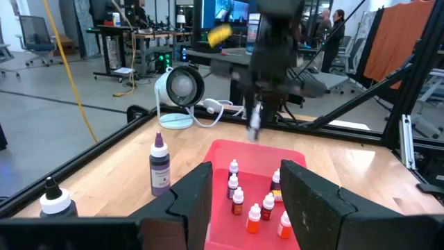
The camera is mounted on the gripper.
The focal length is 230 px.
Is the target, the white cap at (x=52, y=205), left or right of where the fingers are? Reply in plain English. Confirmed: left.
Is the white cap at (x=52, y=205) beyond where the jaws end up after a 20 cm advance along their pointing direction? No
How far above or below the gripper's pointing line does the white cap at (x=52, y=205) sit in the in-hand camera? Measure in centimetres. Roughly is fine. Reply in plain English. That's 11 cm down, gripper frame.
